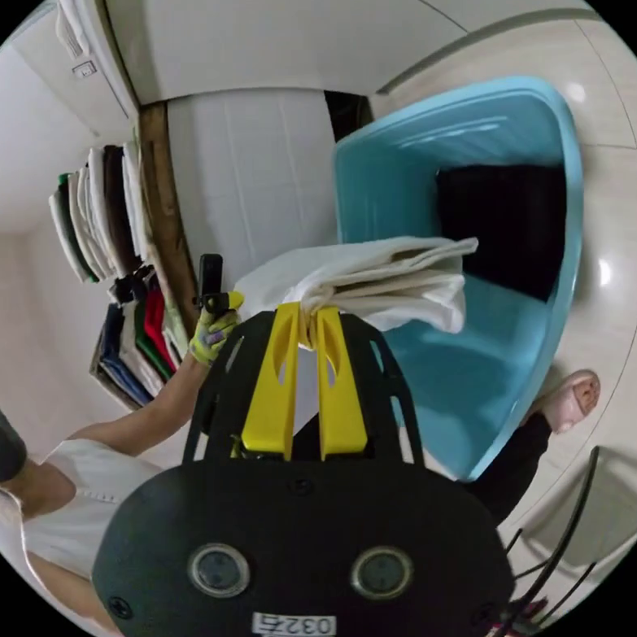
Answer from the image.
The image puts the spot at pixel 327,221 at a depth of 23.2 inches.
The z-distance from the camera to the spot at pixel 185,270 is 18.2 inches.
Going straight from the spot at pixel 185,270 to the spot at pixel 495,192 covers 27.2 inches.
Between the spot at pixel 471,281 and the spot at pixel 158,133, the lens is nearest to the spot at pixel 158,133.
